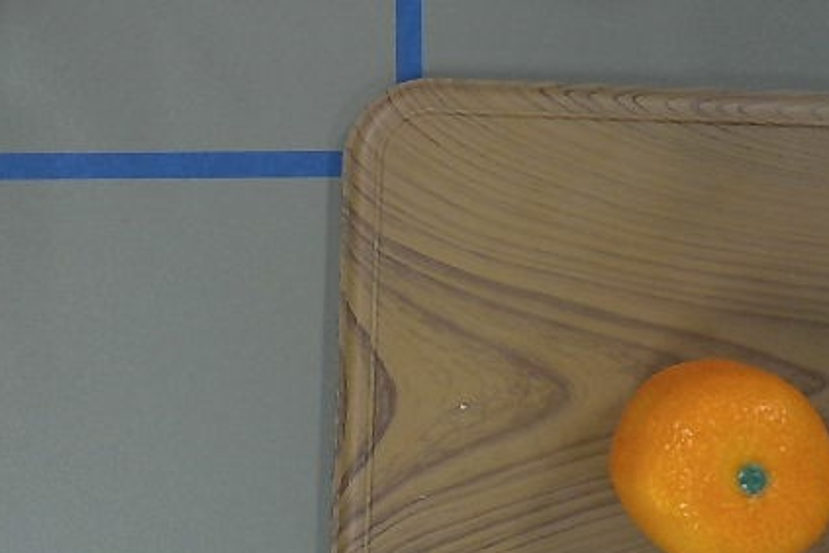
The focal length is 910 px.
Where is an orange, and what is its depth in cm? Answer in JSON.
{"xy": [726, 467], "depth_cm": 28.9}
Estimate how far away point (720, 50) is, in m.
0.345
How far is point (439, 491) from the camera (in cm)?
34.0
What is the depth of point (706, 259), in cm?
34.0
